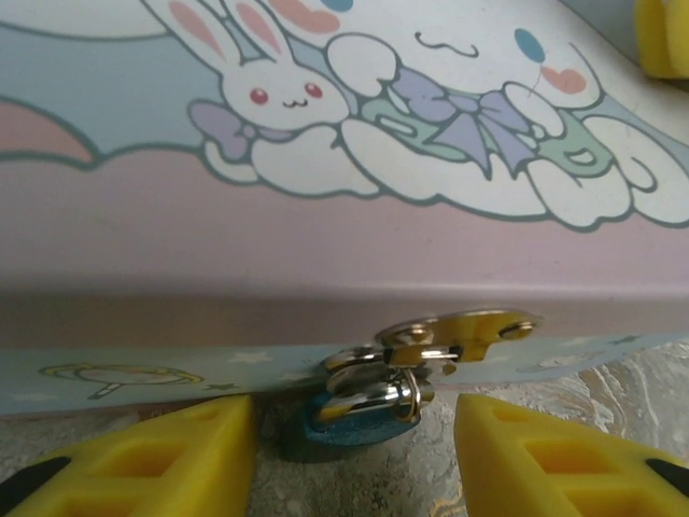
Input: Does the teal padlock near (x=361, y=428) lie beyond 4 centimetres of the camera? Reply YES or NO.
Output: YES
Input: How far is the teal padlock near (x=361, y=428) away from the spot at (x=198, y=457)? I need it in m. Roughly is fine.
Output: The distance is about 0.03 metres.
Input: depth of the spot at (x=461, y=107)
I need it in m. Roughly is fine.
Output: Looks like 0.06 metres.
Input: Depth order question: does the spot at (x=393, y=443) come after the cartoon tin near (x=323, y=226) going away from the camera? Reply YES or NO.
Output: YES
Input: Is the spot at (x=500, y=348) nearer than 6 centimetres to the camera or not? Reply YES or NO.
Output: NO
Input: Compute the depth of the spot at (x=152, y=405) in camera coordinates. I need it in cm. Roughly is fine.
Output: Roughly 9 centimetres.
